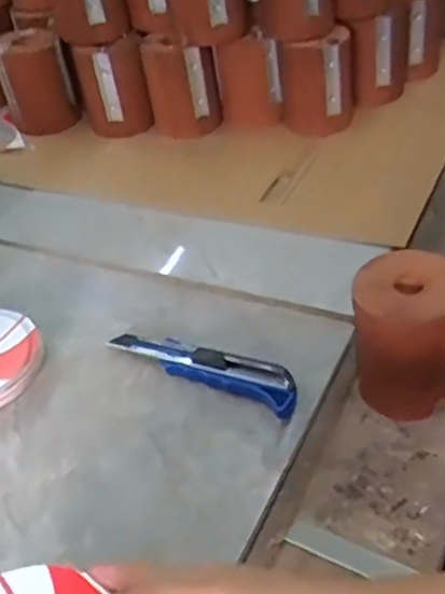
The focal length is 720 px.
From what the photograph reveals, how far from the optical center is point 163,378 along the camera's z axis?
574 millimetres

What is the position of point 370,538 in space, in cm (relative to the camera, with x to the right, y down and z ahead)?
(9.6, 15.8, 46.1)

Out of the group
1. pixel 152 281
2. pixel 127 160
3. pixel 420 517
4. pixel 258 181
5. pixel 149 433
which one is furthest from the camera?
pixel 127 160

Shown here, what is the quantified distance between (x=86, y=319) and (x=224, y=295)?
12.1cm

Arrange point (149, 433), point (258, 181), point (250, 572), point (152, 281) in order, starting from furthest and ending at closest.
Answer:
point (258, 181), point (152, 281), point (149, 433), point (250, 572)

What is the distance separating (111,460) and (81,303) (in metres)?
0.182

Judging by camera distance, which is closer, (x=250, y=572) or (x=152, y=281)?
(x=250, y=572)

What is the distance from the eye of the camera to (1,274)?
70.9cm

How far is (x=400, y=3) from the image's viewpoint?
32.78 inches

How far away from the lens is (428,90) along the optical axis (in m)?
0.884

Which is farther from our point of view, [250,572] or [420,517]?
[420,517]

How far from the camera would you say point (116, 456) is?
1.697ft

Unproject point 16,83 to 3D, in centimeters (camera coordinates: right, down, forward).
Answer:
(-23.0, -23.9, 85.2)

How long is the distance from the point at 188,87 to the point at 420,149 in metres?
0.274

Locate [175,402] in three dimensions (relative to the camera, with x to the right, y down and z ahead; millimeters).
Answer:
(-36, 81, 553)

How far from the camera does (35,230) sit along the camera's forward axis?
29.22 inches

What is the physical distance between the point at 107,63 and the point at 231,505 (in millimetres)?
535

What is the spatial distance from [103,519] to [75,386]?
127 mm

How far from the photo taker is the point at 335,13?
2.631ft

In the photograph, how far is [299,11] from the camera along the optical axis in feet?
2.536

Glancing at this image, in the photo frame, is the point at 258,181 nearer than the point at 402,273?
No

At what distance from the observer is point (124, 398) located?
563mm

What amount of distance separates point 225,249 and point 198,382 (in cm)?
14.8
